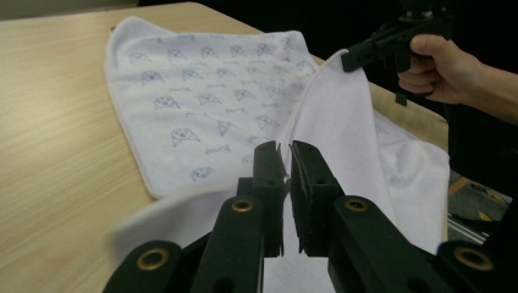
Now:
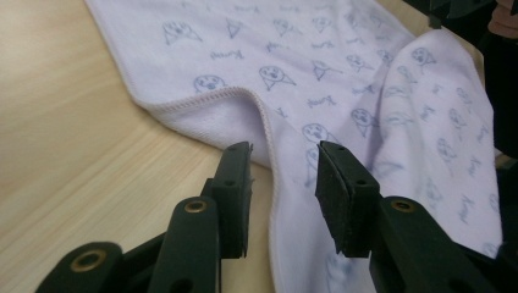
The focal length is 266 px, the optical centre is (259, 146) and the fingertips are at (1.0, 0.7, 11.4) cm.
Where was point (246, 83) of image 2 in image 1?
[231, 171]
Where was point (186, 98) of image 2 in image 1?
[186, 186]
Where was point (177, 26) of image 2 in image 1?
[182, 131]
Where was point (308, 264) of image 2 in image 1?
out of view
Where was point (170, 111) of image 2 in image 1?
[174, 198]
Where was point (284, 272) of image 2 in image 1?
out of view
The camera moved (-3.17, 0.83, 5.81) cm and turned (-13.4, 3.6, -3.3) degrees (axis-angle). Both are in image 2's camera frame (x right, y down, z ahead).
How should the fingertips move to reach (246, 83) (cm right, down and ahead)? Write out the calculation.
In image 1: (231, 171)
Lens distortion: small
With the camera's turn undone = (231, 171) rotated by (13.4, -3.6, 3.3) degrees = (214, 106)
Disparity in x = 214 - 246 = -32 px
Pixels from centre = 214 - 259 = -45 px
Depth = (focal length · move right - pixels from centre · move ahead) / disparity = (266 · (-3.17) - (-45) · 5.81) / (-32) = (-843.22 - (-261.45)) / (-32) = -581.77 / (-32) = 18.2 cm
Right of the camera = (x - centre x) · depth / focal length = (246 - 259) · 18.2 / 266 = -0.9 cm
Down from the camera = (y - centre y) · depth / focal length = (83 - 146) · 18.2 / 266 = -4.3 cm
From the fingertips = (right, down, depth) - fingertips = (-0.9, -4.3, 18.2) - (1.0, 0.7, 11.4) = (-1.9, -5.0, 6.8) cm
Between the fingers? no
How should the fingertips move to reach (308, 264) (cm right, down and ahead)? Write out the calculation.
In image 1: out of view, so can't triangulate
Depth by eye ≈ 11.6 cm
Right of the camera = (x - centre x) · depth / focal length = (308 - 259) · 11.6 / 266 = 2.1 cm
Down from the camera = (y - centre y) · depth / focal length = (264 - 146) · 11.6 / 266 = 5.1 cm
From the fingertips = (right, down, depth) - fingertips = (2.1, 5.1, 11.6) - (1.0, 0.7, 11.4) = (1.1, 4.4, 0.2) cm
Between the fingers? no
